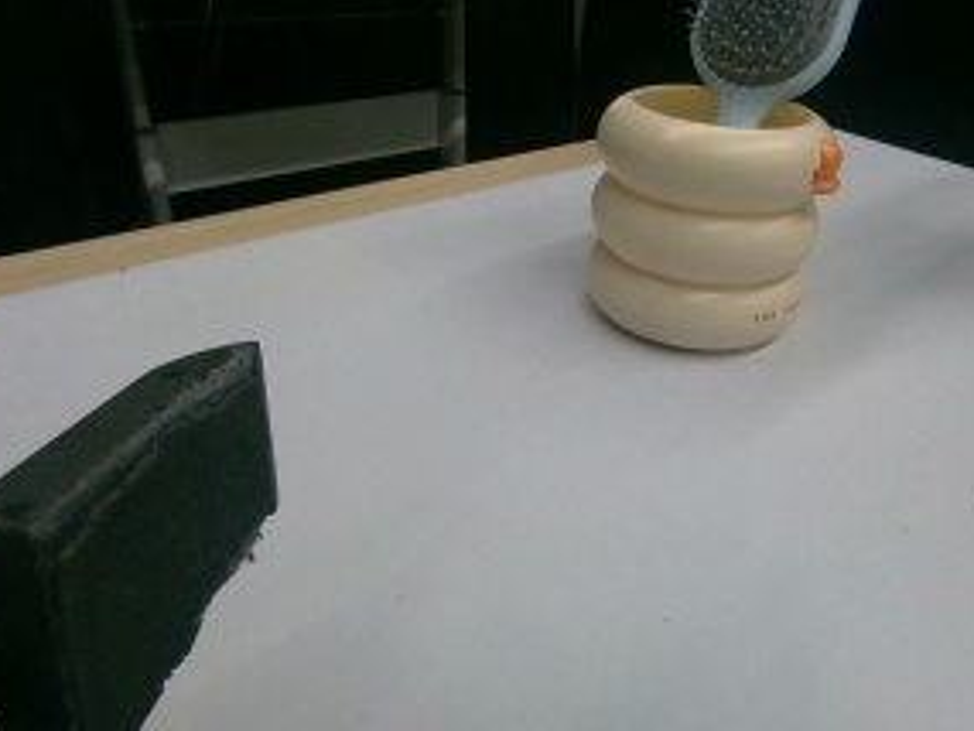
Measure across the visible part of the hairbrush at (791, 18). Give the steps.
Actual span ≈ 6.8 cm
Opposite edges: (692, 18), (852, 18)
Span in the image = 852 − 692 = 160 px
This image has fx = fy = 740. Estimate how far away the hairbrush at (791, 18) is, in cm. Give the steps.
Distance from the camera = focal length × actual span / span in the image = 740 × 6.8 / 160 = 31.4 cm
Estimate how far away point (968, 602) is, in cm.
22.1
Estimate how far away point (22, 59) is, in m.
1.151
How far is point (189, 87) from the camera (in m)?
1.589
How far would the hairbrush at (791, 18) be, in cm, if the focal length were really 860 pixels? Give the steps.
Distance from the camera = focal length × actual span / span in the image = 860 × 6.8 / 160 = 36.5 cm
